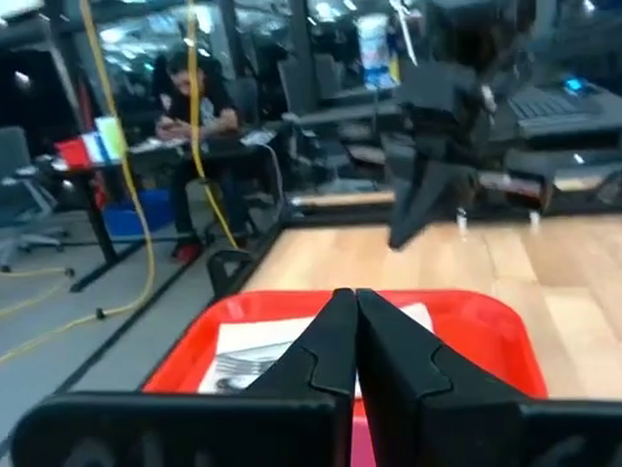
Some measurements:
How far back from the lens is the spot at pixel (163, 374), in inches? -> about 16.4 inches
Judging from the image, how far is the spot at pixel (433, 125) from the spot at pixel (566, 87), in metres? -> about 1.080 metres
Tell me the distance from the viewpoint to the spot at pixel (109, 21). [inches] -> about 128.9 inches
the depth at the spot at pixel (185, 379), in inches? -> about 16.9 inches
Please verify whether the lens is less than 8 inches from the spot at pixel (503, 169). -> nope
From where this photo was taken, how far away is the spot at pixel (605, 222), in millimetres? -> about 608 millimetres
